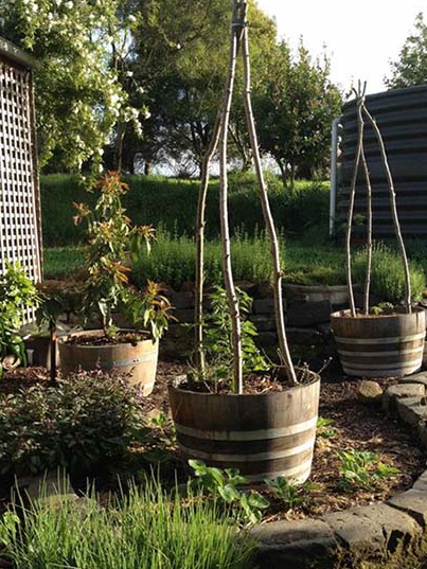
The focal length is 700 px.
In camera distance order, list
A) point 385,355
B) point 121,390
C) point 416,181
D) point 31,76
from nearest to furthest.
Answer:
point 121,390 < point 385,355 < point 31,76 < point 416,181

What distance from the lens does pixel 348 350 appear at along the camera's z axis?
520 cm

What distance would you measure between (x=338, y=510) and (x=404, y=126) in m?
7.06

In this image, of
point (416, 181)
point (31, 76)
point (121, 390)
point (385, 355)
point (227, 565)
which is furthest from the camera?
point (416, 181)

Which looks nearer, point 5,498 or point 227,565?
point 227,565

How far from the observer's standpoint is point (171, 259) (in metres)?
6.51

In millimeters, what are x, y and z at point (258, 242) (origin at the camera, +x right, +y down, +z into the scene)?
(440, -418, 6910)

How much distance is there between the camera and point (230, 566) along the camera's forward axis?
2.21 meters

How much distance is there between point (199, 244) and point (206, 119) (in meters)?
22.2

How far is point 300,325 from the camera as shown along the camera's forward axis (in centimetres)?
619

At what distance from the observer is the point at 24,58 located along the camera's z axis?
21.5 feet

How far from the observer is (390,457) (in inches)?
140

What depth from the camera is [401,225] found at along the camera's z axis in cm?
902

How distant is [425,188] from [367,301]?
3866 millimetres

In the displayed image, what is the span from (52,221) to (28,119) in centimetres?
839

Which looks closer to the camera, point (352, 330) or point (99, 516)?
point (99, 516)

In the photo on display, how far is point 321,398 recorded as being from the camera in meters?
4.84

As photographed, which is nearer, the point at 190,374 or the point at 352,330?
the point at 190,374

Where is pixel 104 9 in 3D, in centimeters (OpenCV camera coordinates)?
(-143, -361, 923)

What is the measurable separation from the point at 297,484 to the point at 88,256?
231 centimetres

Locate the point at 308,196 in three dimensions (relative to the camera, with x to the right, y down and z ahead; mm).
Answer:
(1825, -1682, 13393)

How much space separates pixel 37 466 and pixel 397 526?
1.48 meters

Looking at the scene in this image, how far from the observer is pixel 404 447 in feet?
12.2
